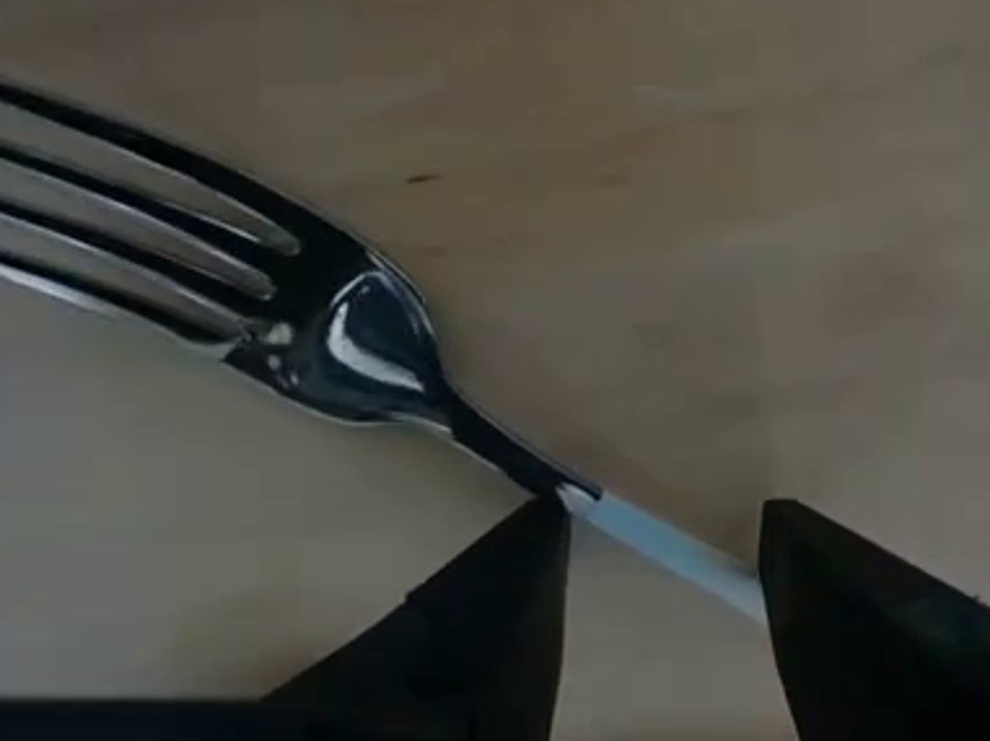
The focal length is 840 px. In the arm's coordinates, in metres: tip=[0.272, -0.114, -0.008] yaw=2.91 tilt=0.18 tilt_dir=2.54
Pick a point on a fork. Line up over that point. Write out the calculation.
Fork: at (335, 345)
Spot straight below the gripper: (668, 527)
Offset right in the image ≈ -0.040 m
Offset up in the image ≈ 0.029 m
Image right, in the arm's axes = (cos(yaw), sin(yaw)) = (cos(2.91), sin(2.91)) = (-0.973, 0.230)
Image up, in the arm's axes = (-sin(yaw), cos(yaw)) = (-0.230, -0.973)
Move = offset right · image right + offset up · image up = -0.040 · (-0.973, 0.230) + 0.029 · (-0.230, -0.973) = (0.032, -0.037) m
New position = tip + move = (0.272, -0.114) + (0.032, -0.037) = (0.304, -0.151) m
Length of the move = √(0.032² + (-0.037)²) = 0.049 m
Lined up to begin with (within 0.02 m)? 0.049 ≥ 0.02, so no
